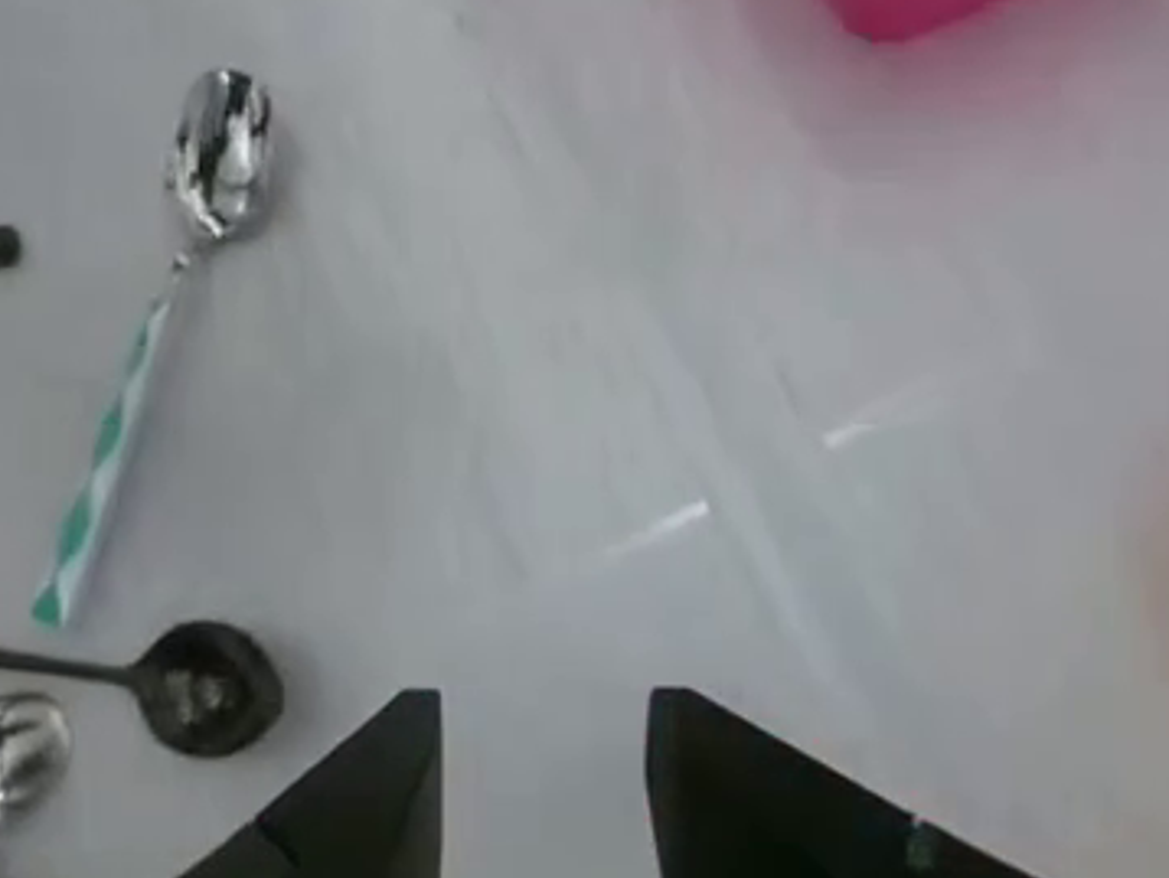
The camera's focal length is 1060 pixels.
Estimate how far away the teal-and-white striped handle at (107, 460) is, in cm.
37.9
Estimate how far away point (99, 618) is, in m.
0.365
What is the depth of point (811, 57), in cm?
34.2
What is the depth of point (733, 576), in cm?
32.0
